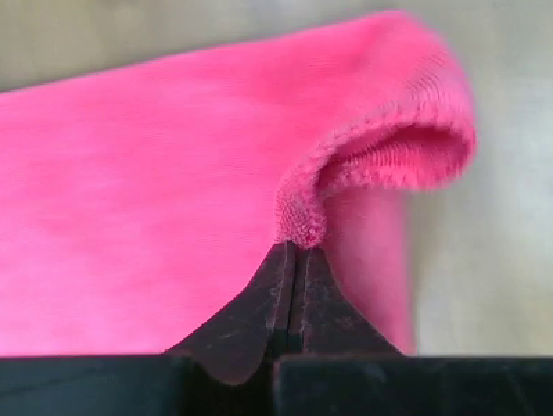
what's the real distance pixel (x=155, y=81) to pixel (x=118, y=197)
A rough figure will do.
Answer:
5 centimetres
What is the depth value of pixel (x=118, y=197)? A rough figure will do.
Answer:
22 centimetres
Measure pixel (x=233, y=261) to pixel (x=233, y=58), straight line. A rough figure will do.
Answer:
8 centimetres
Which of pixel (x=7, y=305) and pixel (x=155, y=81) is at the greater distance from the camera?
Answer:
pixel (x=7, y=305)
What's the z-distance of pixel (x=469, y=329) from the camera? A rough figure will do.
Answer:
22 centimetres
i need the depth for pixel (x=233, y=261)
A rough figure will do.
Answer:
21 centimetres
